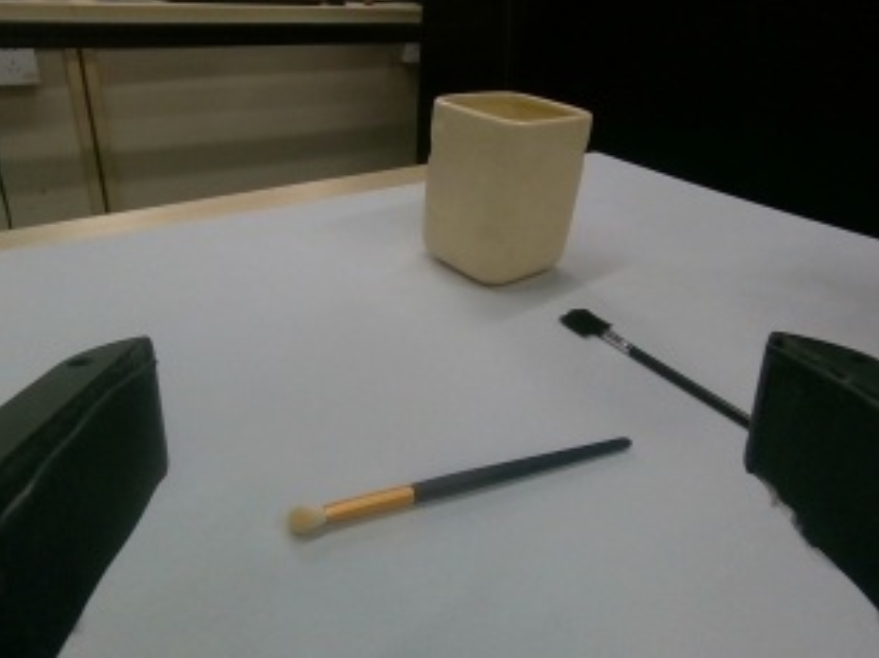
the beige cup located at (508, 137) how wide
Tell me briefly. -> Best guess: 9.7 centimeters.
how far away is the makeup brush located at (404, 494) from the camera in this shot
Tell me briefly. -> 24.1 centimeters.
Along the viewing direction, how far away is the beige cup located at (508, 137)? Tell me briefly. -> The beige cup located at (508, 137) sits about 35.9 centimeters away.
